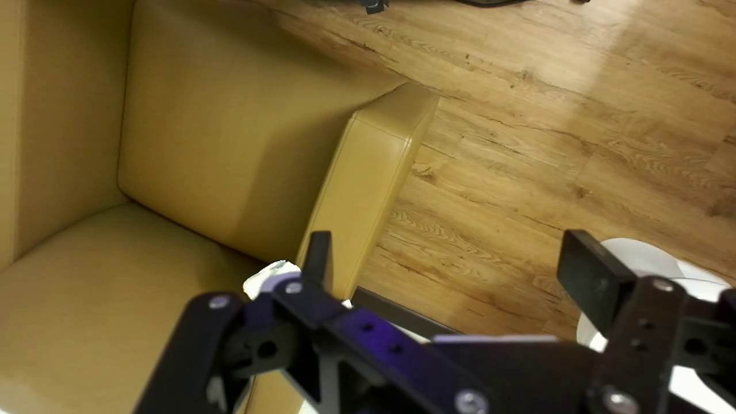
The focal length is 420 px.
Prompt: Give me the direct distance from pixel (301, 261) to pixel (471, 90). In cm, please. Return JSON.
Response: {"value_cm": 77.9}

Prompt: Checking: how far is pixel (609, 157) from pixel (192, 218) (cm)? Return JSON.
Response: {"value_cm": 114.2}

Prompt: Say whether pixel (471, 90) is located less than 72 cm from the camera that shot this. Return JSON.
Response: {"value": false}

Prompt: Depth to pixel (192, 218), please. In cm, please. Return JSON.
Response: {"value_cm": 103.9}

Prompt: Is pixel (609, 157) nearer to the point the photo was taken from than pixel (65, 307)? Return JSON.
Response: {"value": false}

